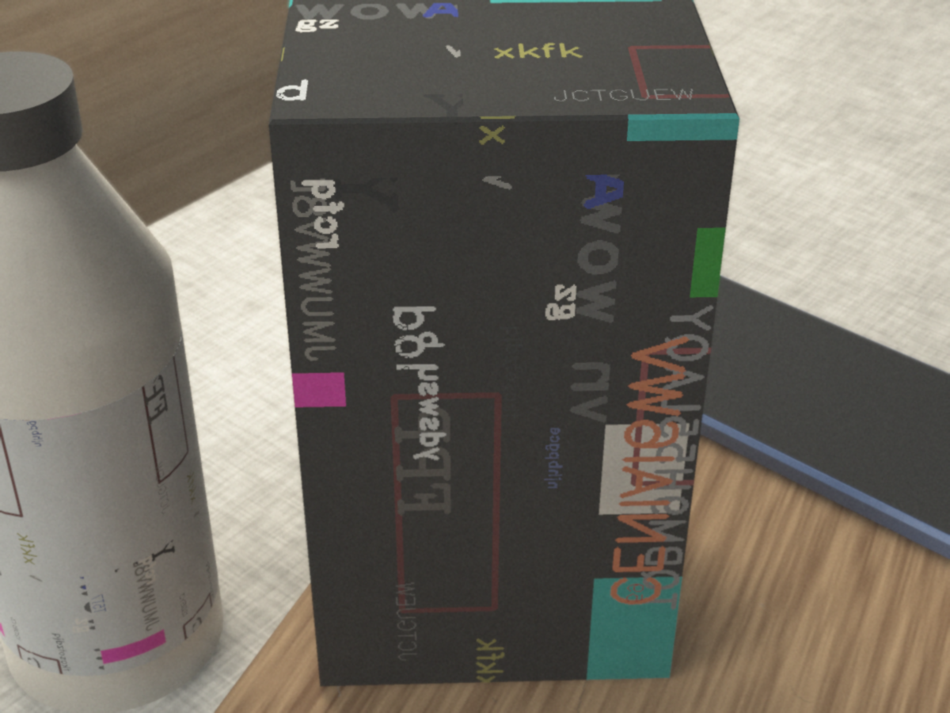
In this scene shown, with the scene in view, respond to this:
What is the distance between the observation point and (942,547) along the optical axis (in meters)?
0.417

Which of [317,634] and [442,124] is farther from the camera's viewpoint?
[317,634]

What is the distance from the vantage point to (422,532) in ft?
1.141

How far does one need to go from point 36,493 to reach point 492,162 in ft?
0.436

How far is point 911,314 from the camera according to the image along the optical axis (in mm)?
524

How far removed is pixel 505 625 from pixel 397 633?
2.8cm

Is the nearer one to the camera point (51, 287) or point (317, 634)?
point (51, 287)

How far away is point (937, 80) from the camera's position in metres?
0.680

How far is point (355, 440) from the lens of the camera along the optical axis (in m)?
0.330

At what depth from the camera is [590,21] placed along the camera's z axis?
1.047ft

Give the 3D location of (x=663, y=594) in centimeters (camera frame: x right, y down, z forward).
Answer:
(4.8, 6.0, 36.3)

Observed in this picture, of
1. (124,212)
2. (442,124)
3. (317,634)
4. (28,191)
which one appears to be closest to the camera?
(442,124)

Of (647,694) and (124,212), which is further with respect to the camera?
(647,694)

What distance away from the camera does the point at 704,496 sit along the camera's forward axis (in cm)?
44.1

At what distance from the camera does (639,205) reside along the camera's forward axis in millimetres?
295

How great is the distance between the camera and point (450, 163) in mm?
288

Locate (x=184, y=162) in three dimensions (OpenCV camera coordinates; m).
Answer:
(-0.137, -0.091, 0.675)

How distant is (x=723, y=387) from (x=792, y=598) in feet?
0.286

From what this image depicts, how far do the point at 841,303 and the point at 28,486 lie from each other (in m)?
0.315

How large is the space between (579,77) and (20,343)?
0.431 feet

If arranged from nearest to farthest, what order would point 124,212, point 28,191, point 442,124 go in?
point 442,124 → point 28,191 → point 124,212

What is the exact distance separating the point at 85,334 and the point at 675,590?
0.158 metres

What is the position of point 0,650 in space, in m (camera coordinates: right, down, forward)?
(-0.130, 0.081, 0.394)
